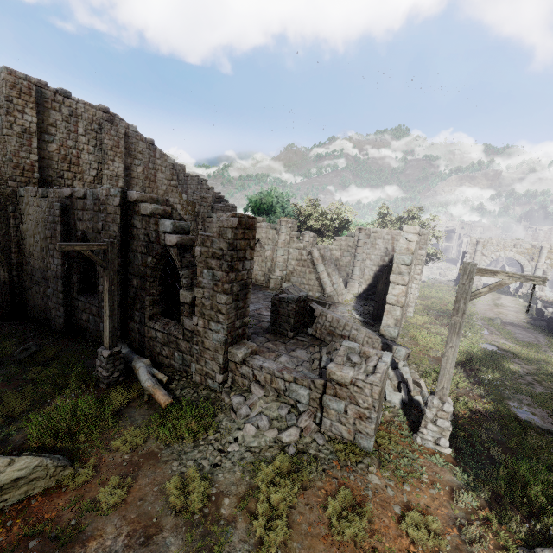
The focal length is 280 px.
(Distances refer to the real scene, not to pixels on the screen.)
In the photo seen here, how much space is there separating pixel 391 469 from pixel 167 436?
17.4ft

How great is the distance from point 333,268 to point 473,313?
11.0m

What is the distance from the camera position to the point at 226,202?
3225 centimetres

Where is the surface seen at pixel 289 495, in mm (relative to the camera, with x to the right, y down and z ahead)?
(251, 4382, 5531)

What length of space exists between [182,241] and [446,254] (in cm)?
7693

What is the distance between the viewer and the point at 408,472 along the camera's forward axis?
6.28m

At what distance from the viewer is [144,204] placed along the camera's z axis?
10195 mm

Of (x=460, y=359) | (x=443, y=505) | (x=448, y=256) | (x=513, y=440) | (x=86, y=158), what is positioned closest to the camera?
(x=443, y=505)

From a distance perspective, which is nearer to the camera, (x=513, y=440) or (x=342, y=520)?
(x=342, y=520)

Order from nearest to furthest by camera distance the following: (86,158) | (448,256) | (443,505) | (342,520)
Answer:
(342,520)
(443,505)
(86,158)
(448,256)

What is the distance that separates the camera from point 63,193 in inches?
513

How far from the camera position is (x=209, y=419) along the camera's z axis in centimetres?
728

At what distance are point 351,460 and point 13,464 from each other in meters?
6.80

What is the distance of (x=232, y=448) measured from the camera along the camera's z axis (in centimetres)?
662

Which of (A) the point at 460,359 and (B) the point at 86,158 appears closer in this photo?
(A) the point at 460,359

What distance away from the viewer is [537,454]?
7.12 m

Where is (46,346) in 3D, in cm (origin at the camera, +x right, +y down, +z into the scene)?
(-977, 299, 1173)

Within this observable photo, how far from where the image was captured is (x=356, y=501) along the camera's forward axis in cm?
544

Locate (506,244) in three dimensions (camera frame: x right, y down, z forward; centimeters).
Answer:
(2606, -367, 3130)

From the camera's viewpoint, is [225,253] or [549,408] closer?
[225,253]

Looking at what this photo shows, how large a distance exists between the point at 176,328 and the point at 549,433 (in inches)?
476

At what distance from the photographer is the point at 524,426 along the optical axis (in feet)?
27.1

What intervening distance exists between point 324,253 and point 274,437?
54.2ft
